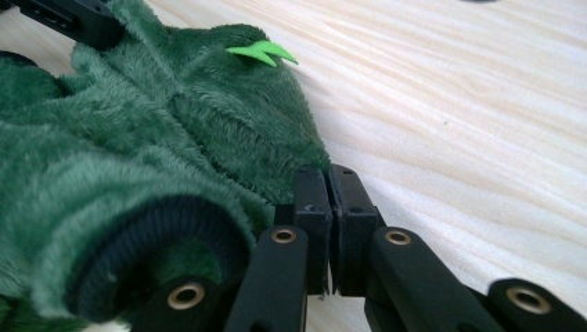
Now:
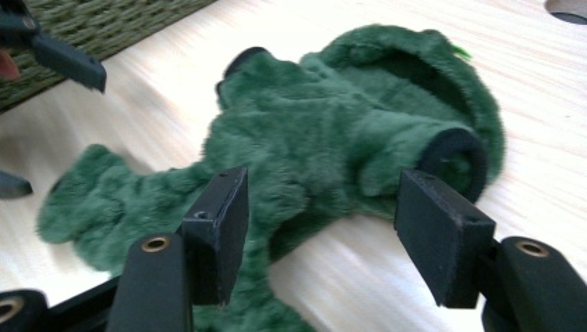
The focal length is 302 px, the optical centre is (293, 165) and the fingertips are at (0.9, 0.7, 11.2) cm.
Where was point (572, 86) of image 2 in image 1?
[455, 81]
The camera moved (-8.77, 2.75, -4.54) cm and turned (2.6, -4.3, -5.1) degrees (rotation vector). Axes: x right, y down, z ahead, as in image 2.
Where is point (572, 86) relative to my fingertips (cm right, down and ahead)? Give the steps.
Match in image 1: (455, 81)
Lens distortion: small
Without the rotation = (455, 81) rotated by (-2.6, 4.3, 5.1) degrees = (490, 108)
Disparity in x = 490 - 572 = -82 px
Pixels from centre = 490 - 293 = 197 px
Depth = (focal length * move right - pixels from centre * move ahead) / disparity = (302 * (-8.77) - 197 * (-4.54)) / (-82) = (-2648.54 - (-894.38)) / (-82) = -1754.16 / (-82) = 21.4 cm
Right of the camera: about 20.0 cm
Down from the camera: about -5.7 cm
From the fingertips = (right, down, depth) - fingertips = (20.0, -5.7, 21.4) - (0.9, 0.7, 11.2) = (19.1, -6.4, 10.2) cm
Between the fingers? no
